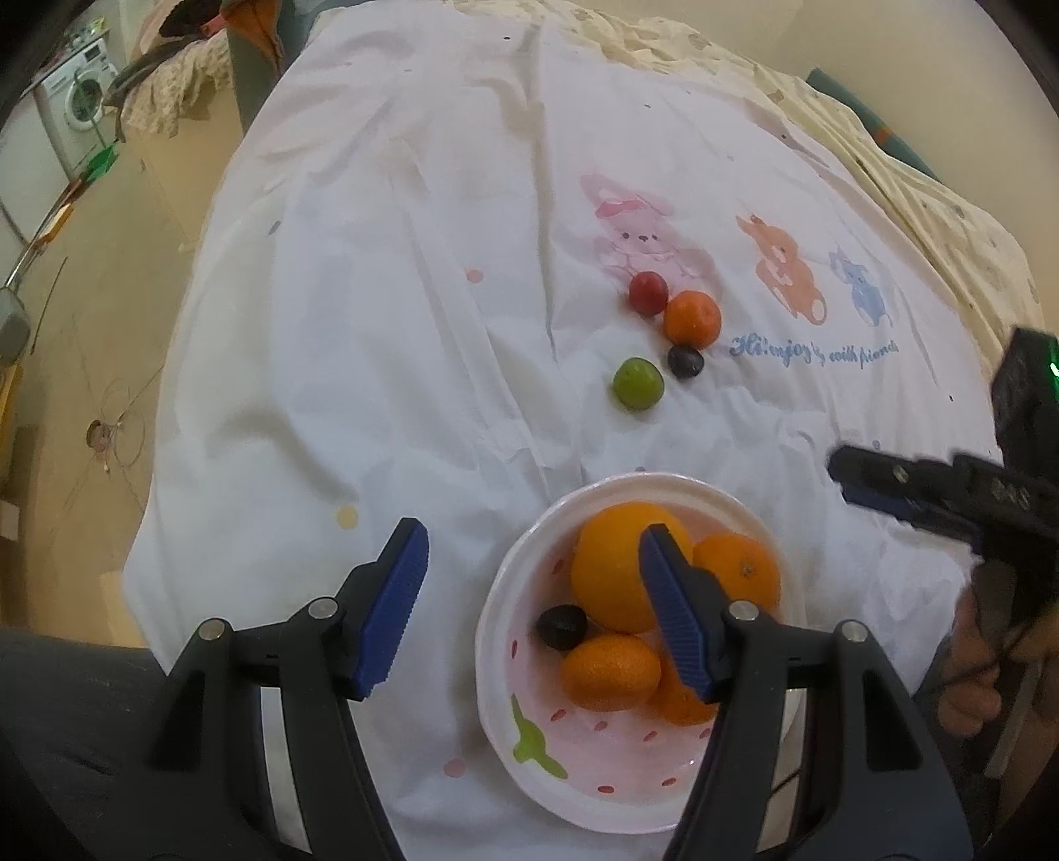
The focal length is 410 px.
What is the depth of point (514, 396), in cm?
22.3
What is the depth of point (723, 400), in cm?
26.8
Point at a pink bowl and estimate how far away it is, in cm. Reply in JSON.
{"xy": [615, 772], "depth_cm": 14.7}
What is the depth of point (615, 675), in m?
0.15
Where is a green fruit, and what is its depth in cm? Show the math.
Location: (637, 381)
Endpoints: (620, 366), (656, 402)
Span in the image = √((656 − 620)² + (402 − 366)²) = 51 px
True span ≈ 3.1 cm
Distance = focal length × true span / span in the image = 410 × 3.1 / 51 = 24.9 cm
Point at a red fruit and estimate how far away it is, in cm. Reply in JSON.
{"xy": [648, 291], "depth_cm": 27.3}
